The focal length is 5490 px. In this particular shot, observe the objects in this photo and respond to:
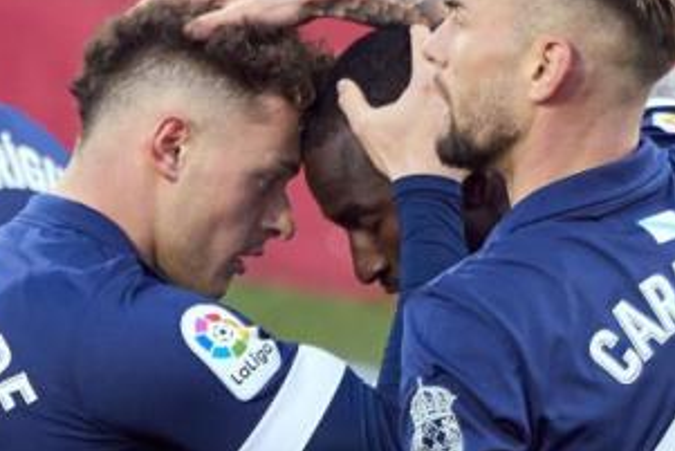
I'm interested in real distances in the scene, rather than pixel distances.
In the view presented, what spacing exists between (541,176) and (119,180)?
0.93m

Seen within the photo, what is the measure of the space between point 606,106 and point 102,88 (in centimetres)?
119

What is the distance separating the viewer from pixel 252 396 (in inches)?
318

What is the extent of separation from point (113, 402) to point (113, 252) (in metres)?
0.44

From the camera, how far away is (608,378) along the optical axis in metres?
7.61

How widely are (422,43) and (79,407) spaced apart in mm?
846

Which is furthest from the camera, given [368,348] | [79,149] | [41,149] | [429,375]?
[368,348]

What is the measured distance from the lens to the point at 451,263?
8082 millimetres

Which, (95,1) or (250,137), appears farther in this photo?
(95,1)

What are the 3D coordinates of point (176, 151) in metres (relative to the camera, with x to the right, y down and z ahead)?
(-0.25, -0.12, 8.61)

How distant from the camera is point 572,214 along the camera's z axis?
25.6ft

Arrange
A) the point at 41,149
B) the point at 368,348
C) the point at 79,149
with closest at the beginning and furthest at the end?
the point at 79,149 < the point at 41,149 < the point at 368,348

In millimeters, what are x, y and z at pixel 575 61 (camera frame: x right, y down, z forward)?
(338, -233, 7815)

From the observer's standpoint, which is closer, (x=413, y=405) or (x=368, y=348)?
(x=413, y=405)

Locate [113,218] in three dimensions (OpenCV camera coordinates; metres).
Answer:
(-0.35, -0.01, 8.54)

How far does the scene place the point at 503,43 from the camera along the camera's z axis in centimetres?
788

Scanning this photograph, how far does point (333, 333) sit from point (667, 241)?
21.0 meters

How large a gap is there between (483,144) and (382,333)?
21069 mm

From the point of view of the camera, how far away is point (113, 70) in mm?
8820

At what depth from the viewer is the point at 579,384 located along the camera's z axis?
7563mm

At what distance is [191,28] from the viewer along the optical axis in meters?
8.68

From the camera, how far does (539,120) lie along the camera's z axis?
7.90 metres
